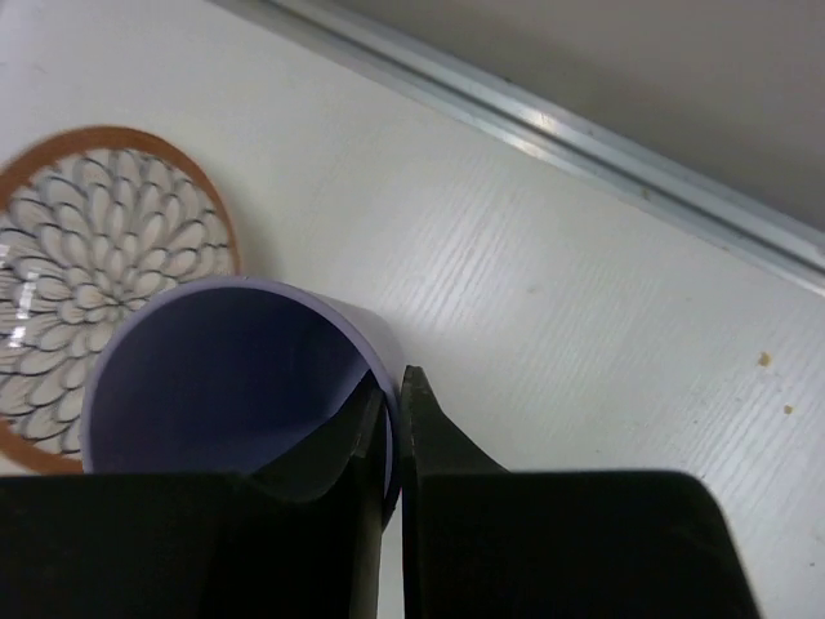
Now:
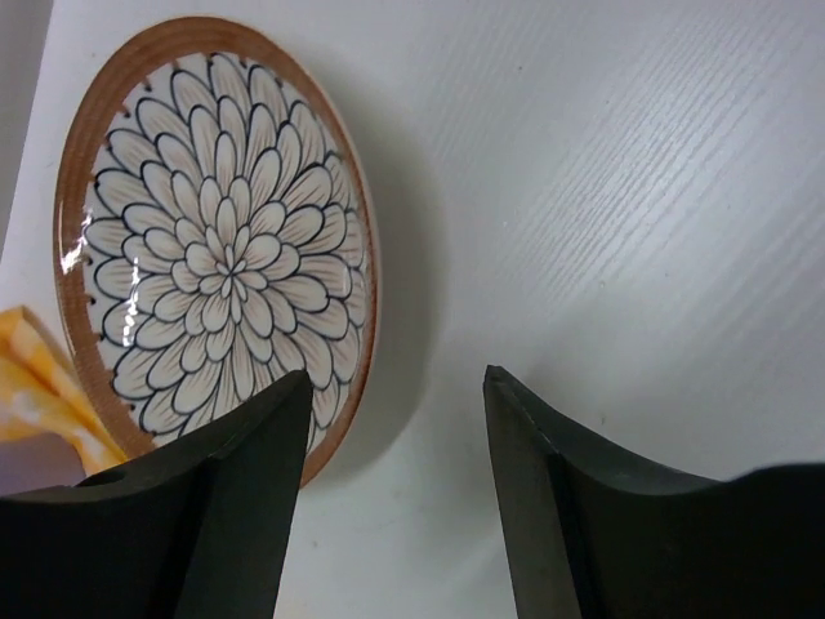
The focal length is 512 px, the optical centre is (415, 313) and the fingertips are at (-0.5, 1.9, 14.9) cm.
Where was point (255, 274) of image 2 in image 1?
[140, 300]
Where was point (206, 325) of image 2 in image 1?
[91, 347]
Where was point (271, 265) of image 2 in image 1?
[153, 292]
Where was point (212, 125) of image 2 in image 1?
[108, 198]
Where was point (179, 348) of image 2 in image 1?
[62, 371]
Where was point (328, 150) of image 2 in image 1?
[205, 210]
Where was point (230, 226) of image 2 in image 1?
[118, 268]
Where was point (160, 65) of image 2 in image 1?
[70, 154]
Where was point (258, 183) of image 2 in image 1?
[145, 237]
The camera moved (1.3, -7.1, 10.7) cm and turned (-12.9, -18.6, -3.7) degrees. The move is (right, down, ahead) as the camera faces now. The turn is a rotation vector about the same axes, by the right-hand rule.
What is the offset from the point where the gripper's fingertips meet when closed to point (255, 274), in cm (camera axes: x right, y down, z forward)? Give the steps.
Match in image 1: (140, 300)
Lens distortion: small
Without the rotation = (140, 300) rotated by (12.9, 18.6, 3.7) degrees = (328, 177)
Disparity in y = 177 − 274 = -97 px
Pixels from centre = 177 − 313 = -136 px
Depth = (focal length × move down − pixels from centre × move ahead) / disparity = (512 × (-7.1) − (-136) × 10.7) / (-97) = (-3635.2 − (-1455.2)) / (-97) = -2180 / (-97) = 22.5 cm
Right of the camera = (x − centre x) × depth / focal length = (255 − 415) × 22.5 / 512 = -7.0 cm
Down from the camera = (y − centre y) × depth / focal length = (274 − 313) × 22.5 / 512 = -1.7 cm
Offset = (right, down, depth) − fingertips = (-7.0, -1.7, 22.5) − (-0.5, 1.9, 14.9) = (-6.5, -3.6, 7.6) cm
Between the fingers? no
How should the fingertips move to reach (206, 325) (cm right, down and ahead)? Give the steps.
Match in image 1: (91, 347)
Lens distortion: small
Without the rotation = (91, 347) rotated by (12.9, 18.6, 3.7) degrees = (290, 220)
Disparity in y = 220 − 325 = -105 px
Pixels from centre = 220 − 313 = -93 px
Depth = (focal length × move down − pixels from centre × move ahead) / disparity = (512 × (-7.1) − (-93) × 10.7) / (-105) = (-3635.2 − (-995.1)) / (-105) = -2640.1 / (-105) = 25.1 cm
Right of the camera = (x − centre x) × depth / focal length = (206 − 415) × 25.1 / 512 = -10.2 cm
Down from the camera = (y − centre y) × depth / focal length = (325 − 313) × 25.1 / 512 = 0.6 cm
Offset = (right, down, depth) − fingertips = (-10.2, 0.6, 25.1) − (-0.5, 1.9, 14.9) = (-9.7, -1.3, 10.2) cm
Between the fingers? no
